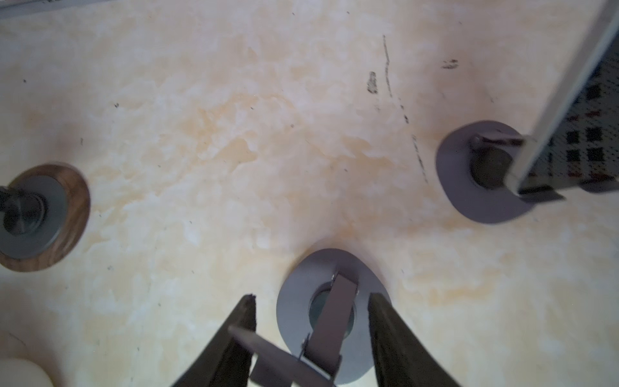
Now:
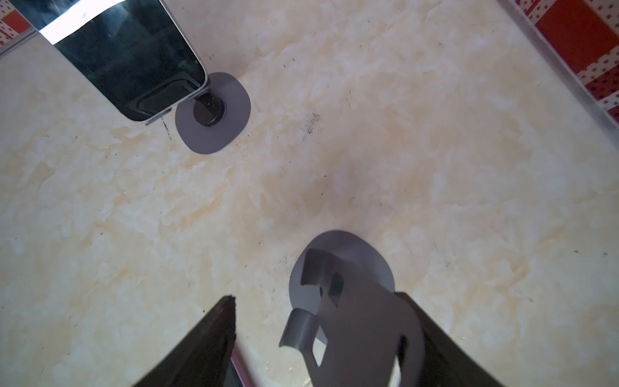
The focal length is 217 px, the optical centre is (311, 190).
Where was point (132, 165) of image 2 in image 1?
[368, 193]
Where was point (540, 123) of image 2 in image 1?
out of view
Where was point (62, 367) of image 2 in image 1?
out of view
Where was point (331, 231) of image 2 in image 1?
out of view
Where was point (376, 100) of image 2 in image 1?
out of view
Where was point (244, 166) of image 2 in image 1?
[527, 258]
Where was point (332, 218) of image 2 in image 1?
out of view
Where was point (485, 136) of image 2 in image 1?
out of view
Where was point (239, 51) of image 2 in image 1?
[532, 108]
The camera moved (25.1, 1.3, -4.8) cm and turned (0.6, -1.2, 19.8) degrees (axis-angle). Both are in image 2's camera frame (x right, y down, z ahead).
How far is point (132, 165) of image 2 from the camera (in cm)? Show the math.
In image 1: (368, 193)
Lens distortion: small
Corrected for the turn = (368, 193) rotated by (-0.6, 1.2, -19.8) degrees = (371, 175)
Shift in x = 371 − 132 = 239 px
Pixels from centre = 371 − 311 = 60 px
Depth = (focal length × move right − pixels from centre × move ahead) ÷ shift = (217 × 25.1 − 60 × (-4.8)) ÷ 239 = (5446.7 − (-288)) ÷ 239 = 5734.7 ÷ 239 = 24.0 cm
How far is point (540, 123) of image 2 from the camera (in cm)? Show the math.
In image 1: out of view, so can't triangulate
Estimated depth ≈ 18.0 cm
